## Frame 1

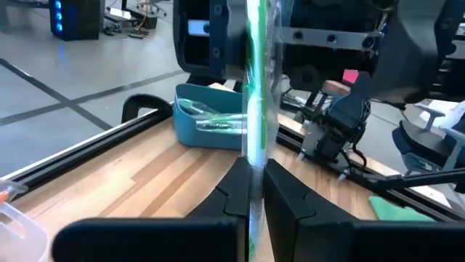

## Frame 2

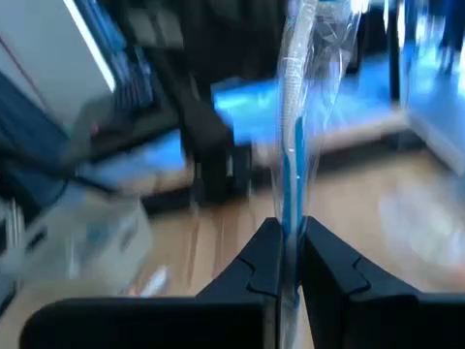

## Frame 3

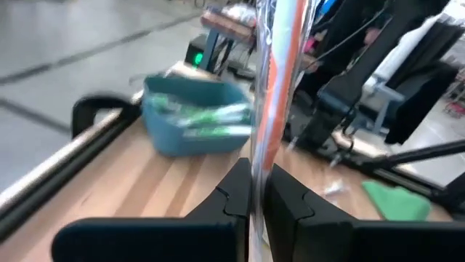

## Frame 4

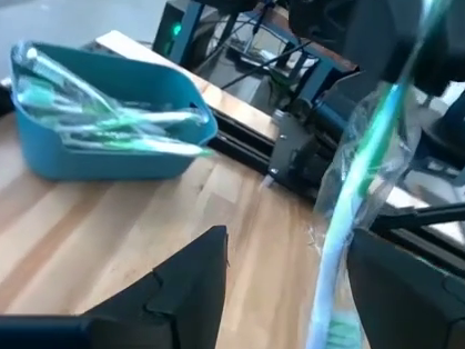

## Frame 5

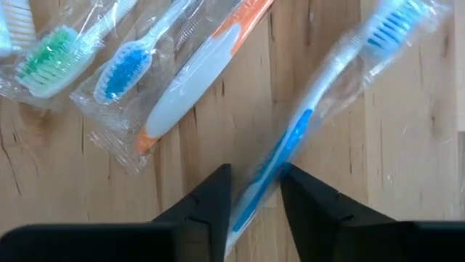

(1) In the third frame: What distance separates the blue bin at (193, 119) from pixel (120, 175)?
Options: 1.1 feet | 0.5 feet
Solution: 0.5 feet
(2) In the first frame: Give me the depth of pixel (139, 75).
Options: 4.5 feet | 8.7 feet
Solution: 8.7 feet
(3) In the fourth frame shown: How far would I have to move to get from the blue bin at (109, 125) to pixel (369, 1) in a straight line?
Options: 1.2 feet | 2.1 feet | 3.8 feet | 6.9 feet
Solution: 1.2 feet
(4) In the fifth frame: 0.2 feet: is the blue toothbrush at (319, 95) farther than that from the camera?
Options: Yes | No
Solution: Yes
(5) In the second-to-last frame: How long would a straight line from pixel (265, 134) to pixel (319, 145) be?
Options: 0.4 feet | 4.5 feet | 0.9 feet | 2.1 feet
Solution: 0.4 feet
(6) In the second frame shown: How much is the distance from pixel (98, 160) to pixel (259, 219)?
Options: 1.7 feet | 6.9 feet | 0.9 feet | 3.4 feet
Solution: 1.7 feet
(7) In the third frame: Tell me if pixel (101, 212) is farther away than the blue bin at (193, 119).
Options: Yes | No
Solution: No
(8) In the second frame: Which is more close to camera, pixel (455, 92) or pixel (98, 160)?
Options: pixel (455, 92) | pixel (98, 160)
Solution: pixel (98, 160)
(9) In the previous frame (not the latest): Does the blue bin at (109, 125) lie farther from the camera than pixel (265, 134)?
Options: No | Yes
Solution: No
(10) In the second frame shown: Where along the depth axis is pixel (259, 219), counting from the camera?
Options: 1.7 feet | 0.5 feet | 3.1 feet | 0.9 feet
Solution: 1.7 feet
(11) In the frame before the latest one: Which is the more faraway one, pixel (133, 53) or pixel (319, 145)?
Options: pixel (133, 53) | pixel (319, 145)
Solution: pixel (133, 53)
